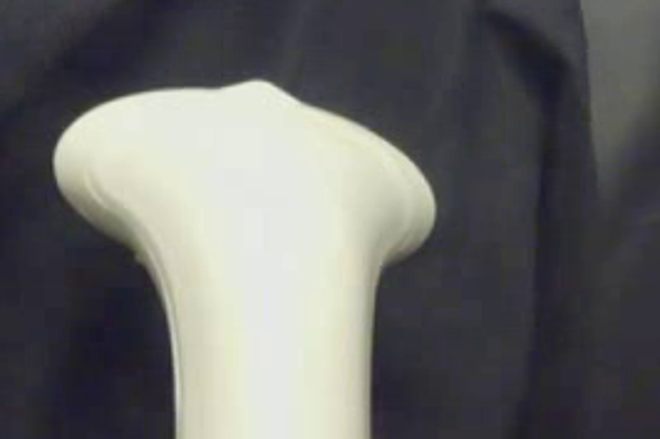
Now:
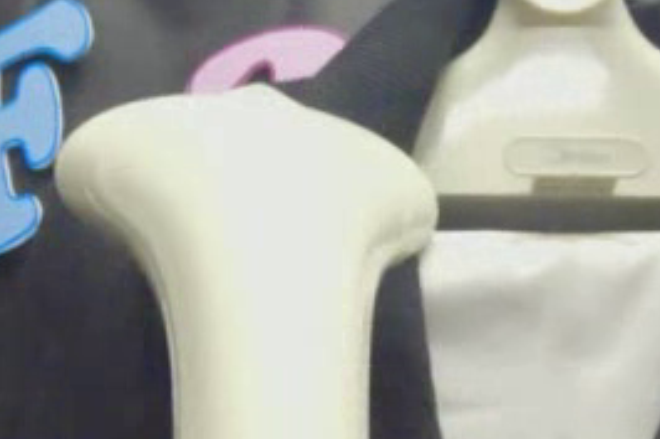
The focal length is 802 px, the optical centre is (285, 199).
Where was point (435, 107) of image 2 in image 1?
out of view
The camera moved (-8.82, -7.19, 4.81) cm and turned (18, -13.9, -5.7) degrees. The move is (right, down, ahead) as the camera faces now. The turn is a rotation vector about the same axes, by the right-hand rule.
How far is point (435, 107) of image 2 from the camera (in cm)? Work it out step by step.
Same point in image 1: out of view, so can't triangulate
Depth by eye: about 24.2 cm
